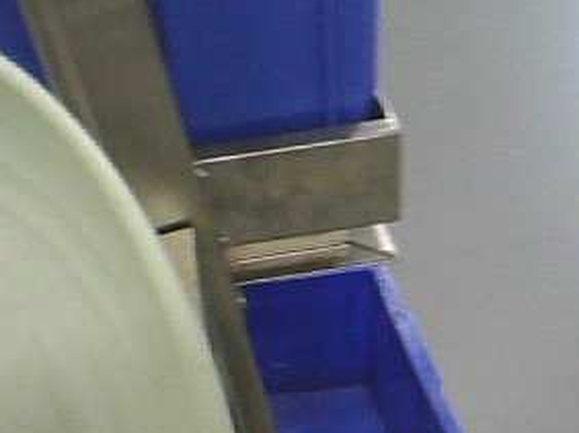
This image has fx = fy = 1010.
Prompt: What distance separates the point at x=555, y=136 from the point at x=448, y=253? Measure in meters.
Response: The distance from the point at x=555, y=136 to the point at x=448, y=253 is 0.42 m.

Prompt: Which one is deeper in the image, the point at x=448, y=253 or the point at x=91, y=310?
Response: Between the point at x=91, y=310 and the point at x=448, y=253, the greater distance from the camera belongs to the point at x=448, y=253.

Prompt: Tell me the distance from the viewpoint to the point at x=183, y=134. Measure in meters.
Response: The image puts the point at x=183, y=134 at a depth of 0.57 m.

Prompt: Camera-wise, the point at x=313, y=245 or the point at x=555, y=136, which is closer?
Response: Weighing the point at x=313, y=245 against the point at x=555, y=136 for camera distance, the nearer is the point at x=313, y=245.

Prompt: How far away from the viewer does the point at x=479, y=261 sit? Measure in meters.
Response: The range from the camera to the point at x=479, y=261 is 1.74 m.

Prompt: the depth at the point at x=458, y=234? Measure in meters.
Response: Judging by eye, the point at x=458, y=234 is 1.80 m from the camera.

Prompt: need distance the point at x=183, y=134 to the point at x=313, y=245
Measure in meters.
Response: The distance of the point at x=183, y=134 from the point at x=313, y=245 is about 0.15 m.

